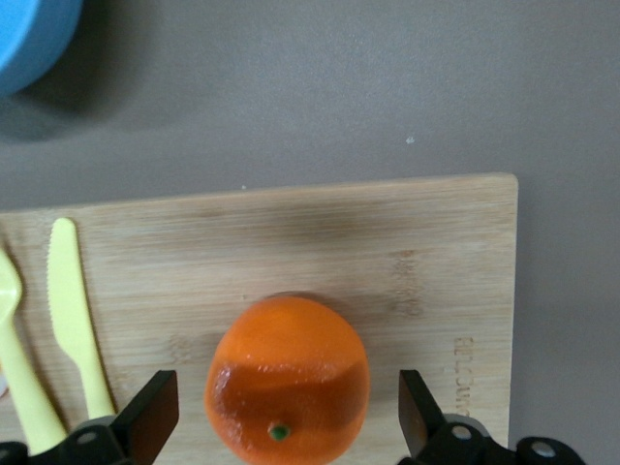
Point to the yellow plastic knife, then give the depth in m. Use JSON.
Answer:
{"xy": [76, 315], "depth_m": 0.198}

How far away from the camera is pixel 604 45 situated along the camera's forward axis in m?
0.178

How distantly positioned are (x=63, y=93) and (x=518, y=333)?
0.274 meters

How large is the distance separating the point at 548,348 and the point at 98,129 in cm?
27.2

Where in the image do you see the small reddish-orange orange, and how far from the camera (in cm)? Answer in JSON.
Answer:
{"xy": [289, 378], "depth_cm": 15.1}

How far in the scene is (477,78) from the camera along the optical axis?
18.2 centimetres

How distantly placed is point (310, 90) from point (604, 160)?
0.502ft

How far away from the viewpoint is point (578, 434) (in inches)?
8.74

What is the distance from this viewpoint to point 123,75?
0.186 m

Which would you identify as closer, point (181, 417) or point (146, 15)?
point (146, 15)

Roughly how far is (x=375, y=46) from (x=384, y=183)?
0.066 m

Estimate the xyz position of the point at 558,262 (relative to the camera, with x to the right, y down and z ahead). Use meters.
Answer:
(0.132, 0.014, 0.200)

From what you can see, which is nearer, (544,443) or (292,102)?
(544,443)

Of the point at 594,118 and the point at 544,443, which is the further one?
the point at 594,118

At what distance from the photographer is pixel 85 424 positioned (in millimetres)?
108

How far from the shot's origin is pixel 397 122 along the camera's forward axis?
0.188 meters

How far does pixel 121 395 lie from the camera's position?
210mm

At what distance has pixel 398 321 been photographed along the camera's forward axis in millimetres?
196

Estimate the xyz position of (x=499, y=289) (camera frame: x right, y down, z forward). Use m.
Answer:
(0.095, 0.027, 0.191)
